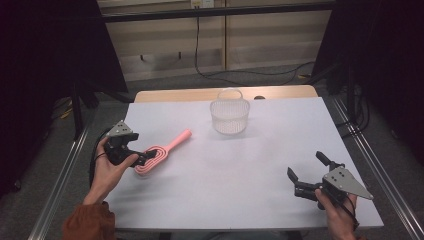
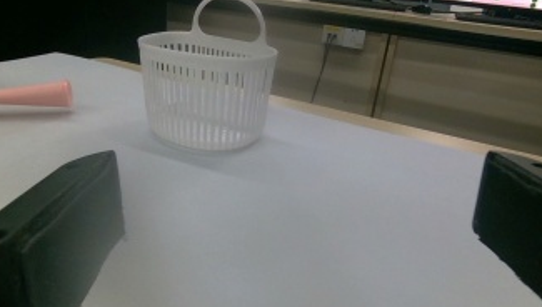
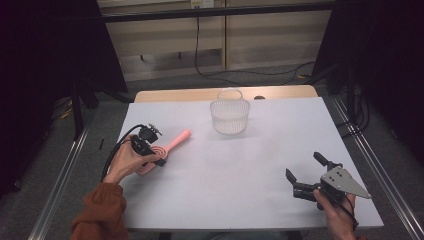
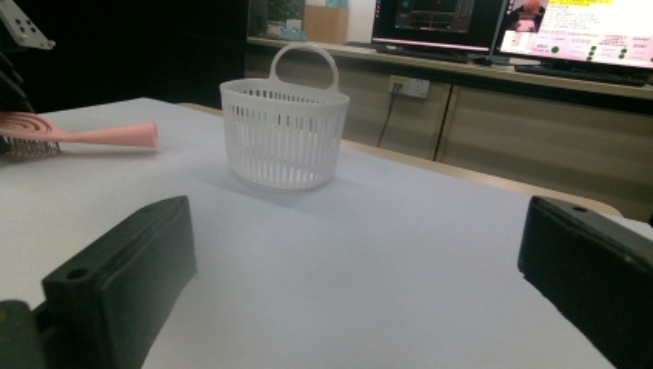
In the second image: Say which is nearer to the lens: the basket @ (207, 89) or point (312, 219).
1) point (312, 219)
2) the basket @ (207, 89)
1
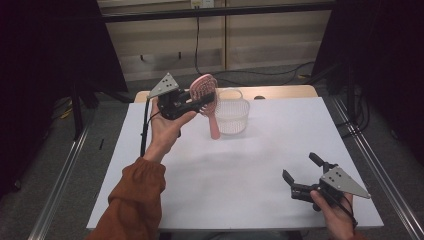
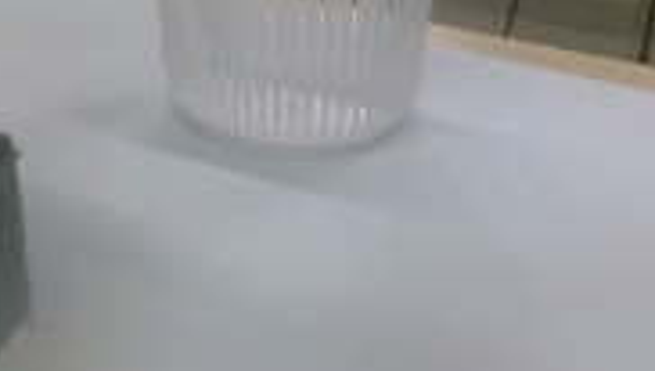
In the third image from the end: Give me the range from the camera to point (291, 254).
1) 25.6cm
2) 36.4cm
1
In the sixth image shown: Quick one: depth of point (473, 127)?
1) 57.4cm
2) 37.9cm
2
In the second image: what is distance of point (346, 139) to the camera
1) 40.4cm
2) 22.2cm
1
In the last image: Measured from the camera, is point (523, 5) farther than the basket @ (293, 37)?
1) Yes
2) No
1
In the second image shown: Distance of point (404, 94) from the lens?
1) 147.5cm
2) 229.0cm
1
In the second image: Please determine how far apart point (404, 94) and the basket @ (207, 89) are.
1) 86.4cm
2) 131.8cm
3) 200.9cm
2
